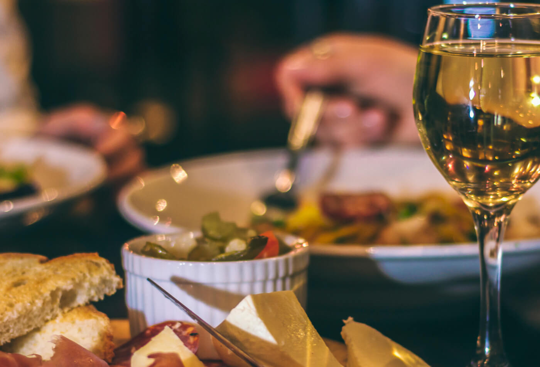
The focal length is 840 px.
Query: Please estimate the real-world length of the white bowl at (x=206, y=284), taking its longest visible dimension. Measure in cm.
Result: roughly 7.9 centimeters
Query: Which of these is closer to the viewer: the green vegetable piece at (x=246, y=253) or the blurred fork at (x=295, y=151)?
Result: the green vegetable piece
